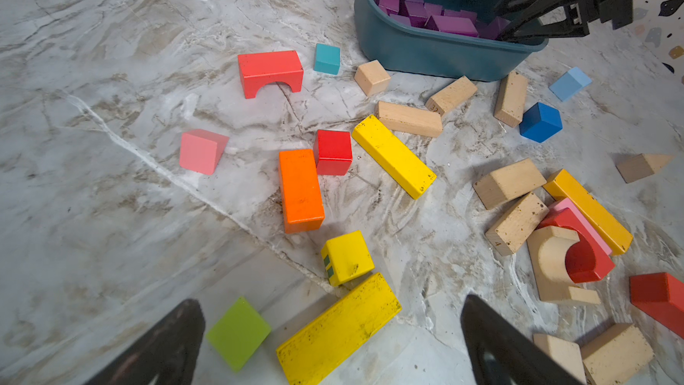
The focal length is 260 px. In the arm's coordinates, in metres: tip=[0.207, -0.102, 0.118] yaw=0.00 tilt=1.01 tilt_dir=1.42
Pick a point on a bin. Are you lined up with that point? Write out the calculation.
Bin: pixel (428, 48)
Spot straight below the gripper: (299, 314)
Gap right in the image ≈ 0.126 m
Gap up in the image ≈ 0.246 m
Image right, in the arm's axes = (cos(yaw), sin(yaw)) = (cos(0.00), sin(0.00)) = (1.000, 0.000)
Image up, in the arm's axes = (-sin(yaw), cos(yaw)) = (0.000, 1.000)
Move = gap right * image right + gap up * image up = 0.126 * (1.000, 0.000) + 0.246 * (0.000, 1.000) = (0.126, 0.246) m
Goal = tip + move = (0.207, -0.102) + (0.126, 0.246) = (0.333, 0.144) m
Length of the move = sqrt(0.126^2 + 0.246^2) = 0.276 m
Lined up (within 0.02 m)? 0.276 >= 0.02, so no
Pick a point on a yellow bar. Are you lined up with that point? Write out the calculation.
Yellow bar: pixel (339, 327)
Spot straight below the gripper: (299, 314)
Gap right in the image ≈ 0.026 m
Gap up in the image ≈ -0.007 m
Image right, in the arm's axes = (cos(yaw), sin(yaw)) = (cos(0.00), sin(0.00)) = (1.000, 0.000)
Image up, in the arm's axes = (-sin(yaw), cos(yaw)) = (0.000, 1.000)
Move = gap right * image right + gap up * image up = 0.026 * (1.000, 0.000) + (-0.007) * (0.000, 1.000) = (0.026, -0.007) m
Goal = tip + move = (0.207, -0.102) + (0.026, -0.007) = (0.233, -0.109) m
Length of the move = sqrt(0.026^2 + (-0.007)^2) = 0.027 m
Lined up (within 0.02 m)? 0.027 >= 0.02, so no
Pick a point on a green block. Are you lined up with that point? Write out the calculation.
Green block: pixel (239, 331)
Spot straight below the gripper: (299, 314)
Gap right in the image ≈ -0.039 m
Gap up in the image ≈ -0.009 m
Image right, in the arm's axes = (cos(yaw), sin(yaw)) = (cos(0.00), sin(0.00)) = (1.000, 0.000)
Image up, in the arm's axes = (-sin(yaw), cos(yaw)) = (0.000, 1.000)
Move = gap right * image right + gap up * image up = -0.039 * (1.000, 0.000) + (-0.009) * (0.000, 1.000) = (-0.039, -0.009) m
Goal = tip + move = (0.207, -0.102) + (-0.039, -0.009) = (0.168, -0.111) m
Length of the move = sqrt((-0.039)^2 + (-0.009)^2) = 0.040 m
Lined up (within 0.02 m)? 0.040 >= 0.02, so no
